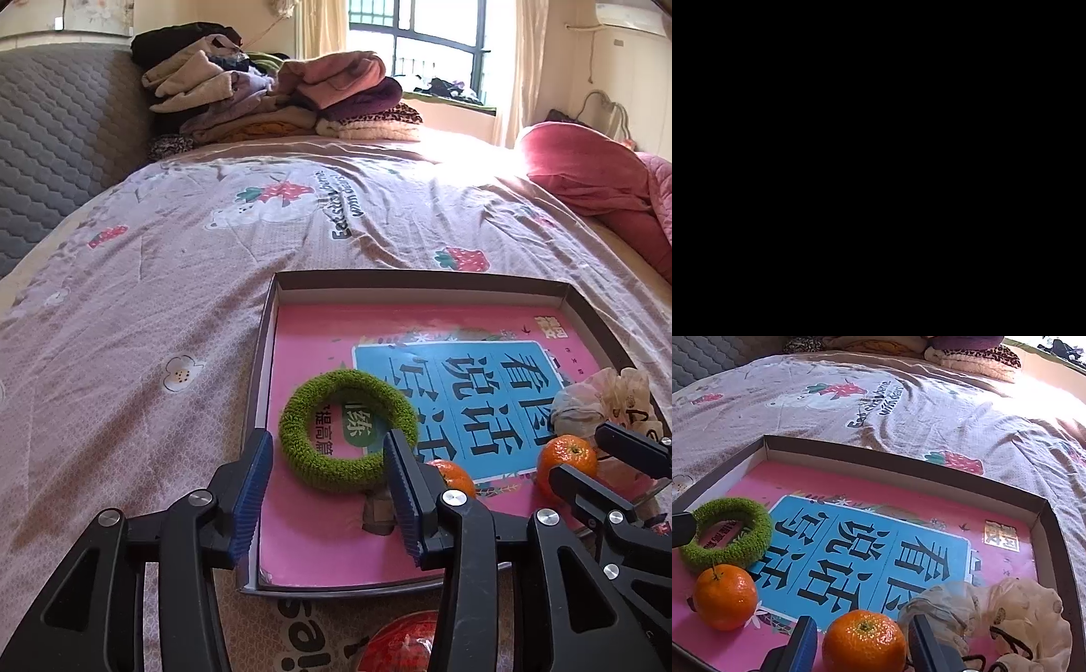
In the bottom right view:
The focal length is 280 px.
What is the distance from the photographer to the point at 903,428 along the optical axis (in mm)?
393

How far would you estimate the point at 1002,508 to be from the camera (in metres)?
0.252

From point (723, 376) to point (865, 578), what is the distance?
27.70 inches

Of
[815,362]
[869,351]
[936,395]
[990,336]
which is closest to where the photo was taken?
[936,395]

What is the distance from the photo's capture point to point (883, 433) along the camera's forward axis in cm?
36.8

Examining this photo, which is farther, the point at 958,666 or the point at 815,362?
the point at 815,362

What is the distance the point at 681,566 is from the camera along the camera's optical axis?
170mm

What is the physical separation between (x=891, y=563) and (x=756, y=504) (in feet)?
0.370

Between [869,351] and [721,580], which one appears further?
[869,351]

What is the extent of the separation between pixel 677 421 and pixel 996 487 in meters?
0.499

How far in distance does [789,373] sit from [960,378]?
1.397 feet

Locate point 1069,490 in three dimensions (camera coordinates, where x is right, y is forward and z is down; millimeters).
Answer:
(256, 321, -29)

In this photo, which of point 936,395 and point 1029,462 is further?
point 936,395

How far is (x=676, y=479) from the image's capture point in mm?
251

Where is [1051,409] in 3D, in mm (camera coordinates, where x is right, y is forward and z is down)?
(466, 640, -276)

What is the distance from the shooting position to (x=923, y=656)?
82mm

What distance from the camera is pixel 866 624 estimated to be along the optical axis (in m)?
0.121

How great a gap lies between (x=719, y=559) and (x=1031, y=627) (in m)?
0.181

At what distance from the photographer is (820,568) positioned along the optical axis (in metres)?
0.184

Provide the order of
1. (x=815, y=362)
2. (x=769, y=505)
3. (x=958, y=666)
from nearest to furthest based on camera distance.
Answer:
(x=958, y=666) → (x=769, y=505) → (x=815, y=362)

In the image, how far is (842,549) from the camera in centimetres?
20.1

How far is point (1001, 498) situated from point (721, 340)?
1013 mm

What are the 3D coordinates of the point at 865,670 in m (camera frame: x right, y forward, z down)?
(-0.005, 0.109, 0.073)
